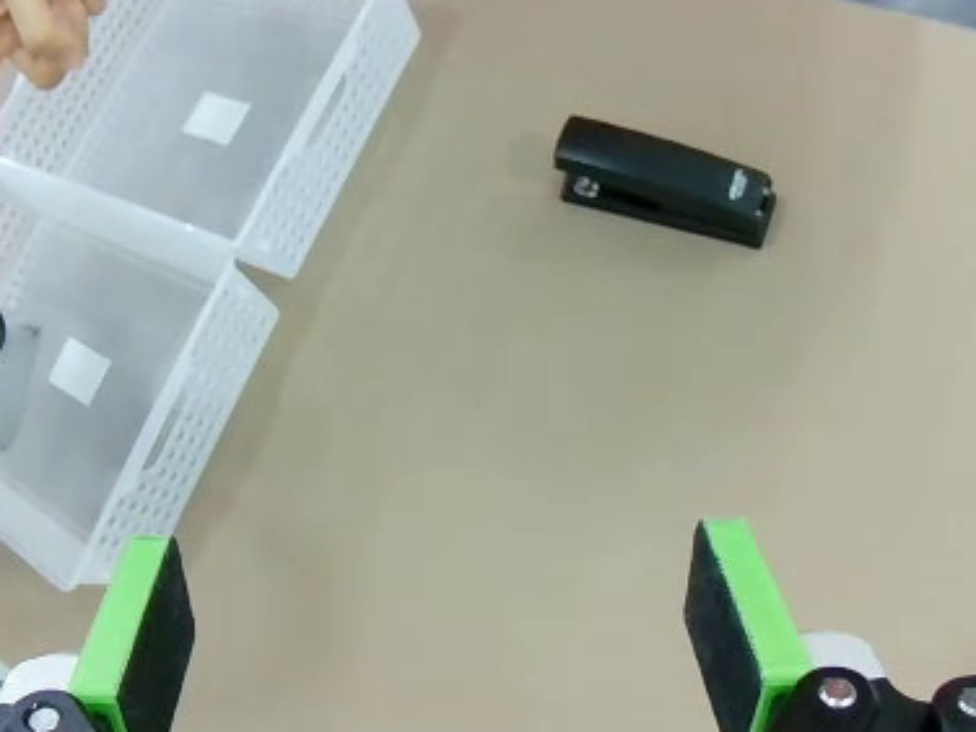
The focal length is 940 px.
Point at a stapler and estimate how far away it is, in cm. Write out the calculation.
Position in the image: (663, 177)
Edges: (553, 154), (772, 209)
Span in the image = sqrt((772 - 553)^2 + (209 - 154)^2) = 226 px
Real span: about 11.7 cm
Depth = focal length * real span / span in the image = 940 * 11.7 / 226 = 48.7 cm
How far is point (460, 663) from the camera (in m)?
0.457
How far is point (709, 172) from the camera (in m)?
0.462
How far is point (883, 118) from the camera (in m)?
0.477
